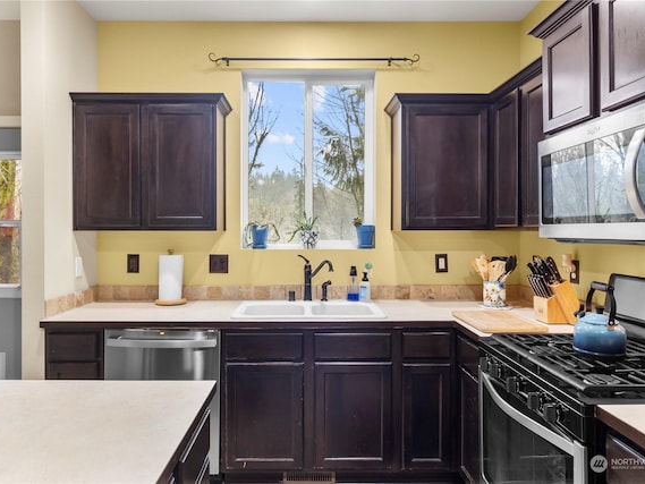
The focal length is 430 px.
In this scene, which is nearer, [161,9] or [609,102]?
[609,102]

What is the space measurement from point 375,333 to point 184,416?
56.3 inches

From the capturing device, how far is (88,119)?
8.73ft

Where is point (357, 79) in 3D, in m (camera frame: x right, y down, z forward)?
(0.26, -1.19, 3.15)

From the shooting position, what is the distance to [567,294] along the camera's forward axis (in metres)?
2.18

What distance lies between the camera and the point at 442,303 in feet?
9.59

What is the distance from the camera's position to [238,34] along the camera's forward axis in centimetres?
302

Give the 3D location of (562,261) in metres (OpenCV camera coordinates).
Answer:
(1.40, 0.11, 2.54)

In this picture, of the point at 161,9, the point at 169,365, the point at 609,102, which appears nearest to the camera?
the point at 609,102

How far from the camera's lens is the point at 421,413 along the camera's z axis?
238 centimetres

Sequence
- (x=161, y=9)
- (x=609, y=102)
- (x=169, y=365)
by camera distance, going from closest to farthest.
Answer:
(x=609, y=102) → (x=169, y=365) → (x=161, y=9)

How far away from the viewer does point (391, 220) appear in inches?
120

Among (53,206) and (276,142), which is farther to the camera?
(276,142)

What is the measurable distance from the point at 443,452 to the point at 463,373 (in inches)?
18.7

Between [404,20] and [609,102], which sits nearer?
[609,102]

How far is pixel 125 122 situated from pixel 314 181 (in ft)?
4.33

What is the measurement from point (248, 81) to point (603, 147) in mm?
2350

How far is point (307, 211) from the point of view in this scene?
3164mm

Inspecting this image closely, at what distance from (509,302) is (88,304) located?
2825 millimetres

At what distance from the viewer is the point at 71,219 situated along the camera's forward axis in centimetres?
266

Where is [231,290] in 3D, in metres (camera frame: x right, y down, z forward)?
(-0.64, 0.34, 3.00)

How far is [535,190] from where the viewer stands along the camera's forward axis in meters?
2.27

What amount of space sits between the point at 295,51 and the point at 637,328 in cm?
259
